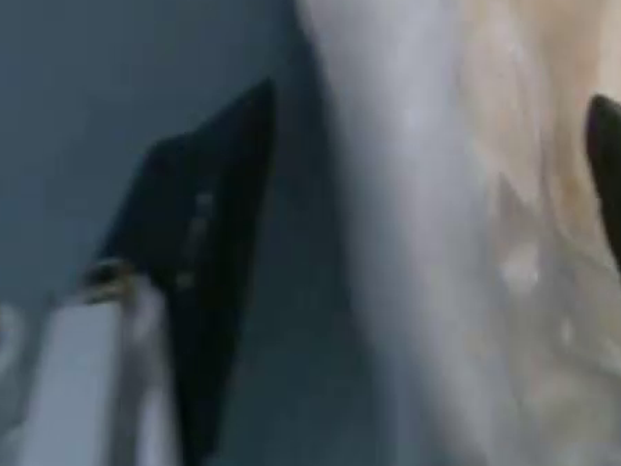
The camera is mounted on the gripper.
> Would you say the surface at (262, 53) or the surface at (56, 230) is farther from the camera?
The surface at (262, 53).
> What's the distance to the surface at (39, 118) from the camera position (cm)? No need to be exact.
12 cm.
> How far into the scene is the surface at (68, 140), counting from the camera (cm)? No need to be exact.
12 cm.
